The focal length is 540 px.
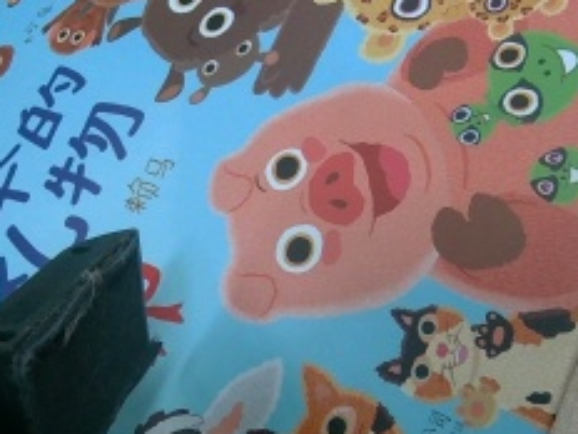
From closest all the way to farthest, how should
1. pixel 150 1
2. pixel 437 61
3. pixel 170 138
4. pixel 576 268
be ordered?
pixel 576 268 → pixel 437 61 → pixel 170 138 → pixel 150 1

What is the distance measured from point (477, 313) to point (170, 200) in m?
0.064

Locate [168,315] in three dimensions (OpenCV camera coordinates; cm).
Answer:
(-2.2, 1.8, 9.8)

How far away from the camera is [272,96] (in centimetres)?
11.2

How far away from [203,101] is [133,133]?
20 mm

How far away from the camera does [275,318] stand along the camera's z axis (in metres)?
0.090

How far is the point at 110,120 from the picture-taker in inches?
5.33

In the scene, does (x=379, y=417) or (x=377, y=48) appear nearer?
(x=379, y=417)

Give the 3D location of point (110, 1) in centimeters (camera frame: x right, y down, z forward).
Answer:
(-5.3, -6.4, 16.5)

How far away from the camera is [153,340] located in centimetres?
9.8

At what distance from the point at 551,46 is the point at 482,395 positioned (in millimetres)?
59

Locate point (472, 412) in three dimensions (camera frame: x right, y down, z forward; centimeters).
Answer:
(2.5, 2.7, 7.2)

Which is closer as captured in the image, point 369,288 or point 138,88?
point 369,288

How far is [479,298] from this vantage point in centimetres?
7.9

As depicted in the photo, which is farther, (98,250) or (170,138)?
(170,138)

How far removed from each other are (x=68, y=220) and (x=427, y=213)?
0.269 feet

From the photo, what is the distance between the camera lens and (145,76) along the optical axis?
0.452ft

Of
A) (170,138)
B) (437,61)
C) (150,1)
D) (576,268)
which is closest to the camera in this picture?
(576,268)

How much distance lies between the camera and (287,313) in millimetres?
89

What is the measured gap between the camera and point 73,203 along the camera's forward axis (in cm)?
12.7

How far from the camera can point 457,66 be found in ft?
0.317

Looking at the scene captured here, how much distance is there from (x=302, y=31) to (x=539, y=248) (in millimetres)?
68

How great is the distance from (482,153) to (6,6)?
17.1 centimetres
